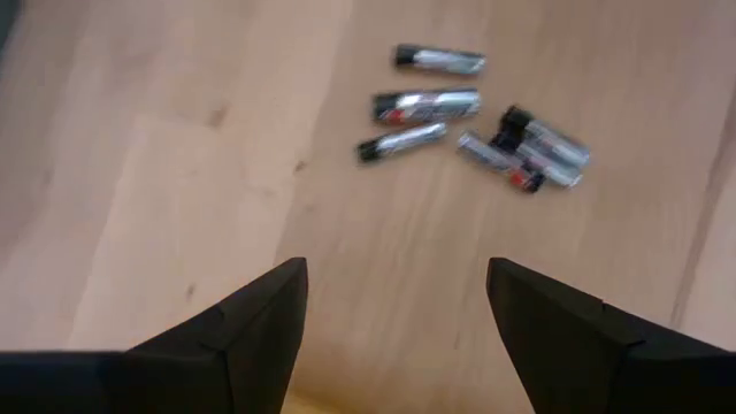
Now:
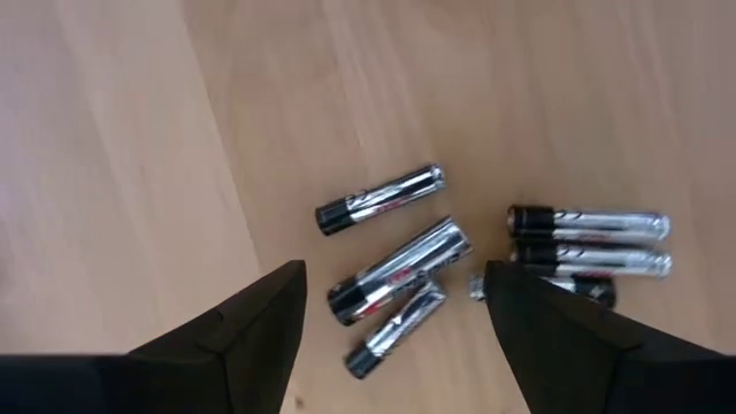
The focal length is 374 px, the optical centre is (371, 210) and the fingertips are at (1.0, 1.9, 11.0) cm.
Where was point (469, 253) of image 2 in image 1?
[474, 114]
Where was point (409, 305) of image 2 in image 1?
[420, 129]
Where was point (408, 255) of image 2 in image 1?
[439, 94]
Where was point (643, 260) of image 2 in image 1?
[565, 171]
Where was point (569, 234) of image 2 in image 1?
[534, 133]
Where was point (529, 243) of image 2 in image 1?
[509, 129]
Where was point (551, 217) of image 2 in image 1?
[528, 120]
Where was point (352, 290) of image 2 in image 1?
[392, 101]
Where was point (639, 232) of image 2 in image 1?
[571, 153]
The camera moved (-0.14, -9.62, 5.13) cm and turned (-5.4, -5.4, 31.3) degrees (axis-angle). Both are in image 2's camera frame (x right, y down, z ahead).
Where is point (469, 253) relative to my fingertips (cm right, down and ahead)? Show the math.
Match in image 1: (474, 114)
Lens distortion: small
With the camera's turn undone = (474, 114) rotated by (5.4, 5.4, -31.3) degrees = (436, 22)
Parallax in y = 22 - 253 = -231 px
Pixels from centre = 22 - 210 = -188 px
Depth = (focal length * move down - pixels from centre * move ahead) / parallax = (374 * (-9.62) - (-188) * 5.13) / (-231) = (-3597.88 - (-964.44)) / (-231) = -2633.44 / (-231) = 11.4 cm
Right of the camera = (x - centre x) * depth / focal length = (469 - 371) * 11.4 / 374 = 3.0 cm
Down from the camera = (y - centre y) * depth / focal length = (253 - 210) * 11.4 / 374 = 1.3 cm
From the fingertips = (right, down, depth) - fingertips = (3.0, 1.3, 11.4) - (1.0, 1.9, 11.0) = (2.0, -0.6, 0.4) cm
Would the fingertips close on that exact spot? maybe
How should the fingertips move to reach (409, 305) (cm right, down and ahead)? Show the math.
Match in image 1: (420, 129)
Lens distortion: small
With the camera's turn undone = (420, 129) rotated by (5.4, 5.4, -31.3) degrees = (395, 68)
Parallax in y = 68 - 305 = -237 px
Pixels from centre = 68 - 210 = -142 px
Depth = (focal length * move down - pixels from centre * move ahead) / parallax = (374 * (-9.62) - (-142) * 5.13) / (-237) = (-3597.88 - (-728.46)) / (-237) = -2869.42 / (-237) = 12.1 cm
Right of the camera = (x - centre x) * depth / focal length = (409 - 371) * 12.1 / 374 = 1.2 cm
Down from the camera = (y - centre y) * depth / focal length = (305 - 210) * 12.1 / 374 = 3.1 cm
From the fingertips = (right, down, depth) - fingertips = (1.2, 3.1, 12.1) - (1.0, 1.9, 11.0) = (0.2, 1.2, 1.1) cm
Would the fingertips close on that exact spot? maybe
